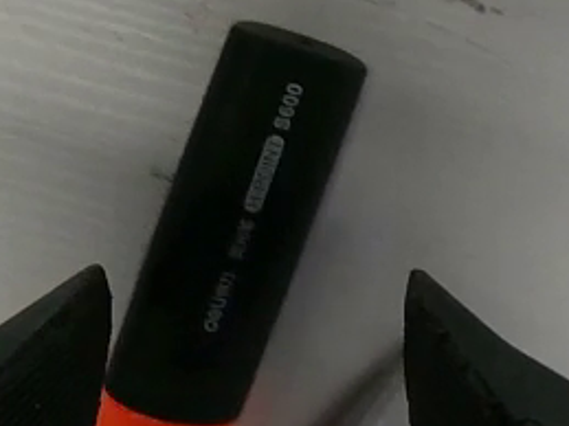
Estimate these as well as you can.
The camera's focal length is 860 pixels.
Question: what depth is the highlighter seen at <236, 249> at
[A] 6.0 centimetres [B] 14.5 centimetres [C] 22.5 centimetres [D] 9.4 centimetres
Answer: B

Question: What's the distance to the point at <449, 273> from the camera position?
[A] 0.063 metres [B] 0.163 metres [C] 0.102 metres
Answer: B

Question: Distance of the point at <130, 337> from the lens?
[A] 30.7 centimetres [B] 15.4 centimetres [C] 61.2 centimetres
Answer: B

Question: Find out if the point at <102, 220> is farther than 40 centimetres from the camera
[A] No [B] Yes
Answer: A

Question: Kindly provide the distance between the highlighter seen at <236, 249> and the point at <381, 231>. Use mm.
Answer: 31 millimetres

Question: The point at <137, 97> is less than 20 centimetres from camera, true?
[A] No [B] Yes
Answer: B

